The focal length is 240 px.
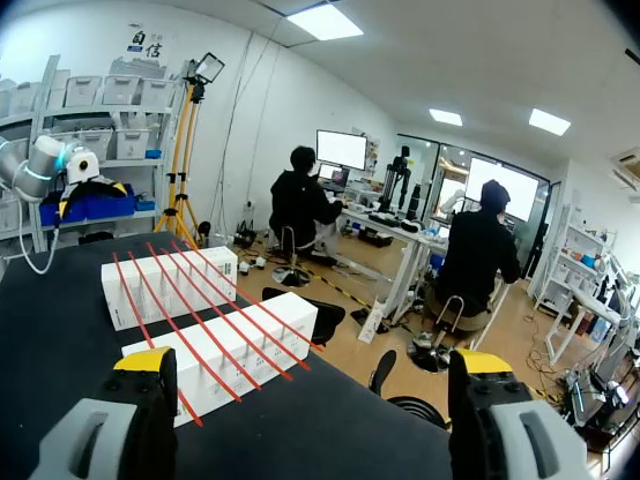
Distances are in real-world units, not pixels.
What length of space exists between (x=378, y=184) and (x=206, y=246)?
4.03 meters

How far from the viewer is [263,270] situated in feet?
7.51

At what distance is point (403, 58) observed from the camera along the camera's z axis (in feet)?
7.14

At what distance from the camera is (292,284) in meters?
2.20

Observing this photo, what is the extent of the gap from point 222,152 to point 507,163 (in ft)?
18.48

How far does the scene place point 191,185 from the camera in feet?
7.54

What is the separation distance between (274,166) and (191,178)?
1.19 metres

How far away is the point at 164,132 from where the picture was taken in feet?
5.60

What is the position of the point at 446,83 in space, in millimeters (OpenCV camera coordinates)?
(1701, -2103, 2436)

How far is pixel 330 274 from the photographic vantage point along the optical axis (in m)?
2.55

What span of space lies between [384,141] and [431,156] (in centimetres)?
124.4

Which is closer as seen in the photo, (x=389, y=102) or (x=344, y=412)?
(x=344, y=412)

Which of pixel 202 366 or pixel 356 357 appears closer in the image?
pixel 202 366

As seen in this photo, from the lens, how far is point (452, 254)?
1234mm

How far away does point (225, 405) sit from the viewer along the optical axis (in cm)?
25.8

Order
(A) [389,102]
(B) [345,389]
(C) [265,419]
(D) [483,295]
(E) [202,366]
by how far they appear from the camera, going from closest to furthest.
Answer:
(E) [202,366] < (C) [265,419] < (B) [345,389] < (D) [483,295] < (A) [389,102]

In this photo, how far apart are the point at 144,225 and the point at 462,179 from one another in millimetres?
6125

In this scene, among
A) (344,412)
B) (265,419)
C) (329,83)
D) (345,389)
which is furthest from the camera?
(329,83)

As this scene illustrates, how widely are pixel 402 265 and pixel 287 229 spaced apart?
0.94 meters

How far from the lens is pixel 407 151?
3.82 m

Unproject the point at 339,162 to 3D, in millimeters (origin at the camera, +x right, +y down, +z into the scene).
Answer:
(207, -837, 2519)

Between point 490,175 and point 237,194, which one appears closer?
point 490,175

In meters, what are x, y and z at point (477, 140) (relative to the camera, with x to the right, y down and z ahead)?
(3.531, -2.255, 4.278)
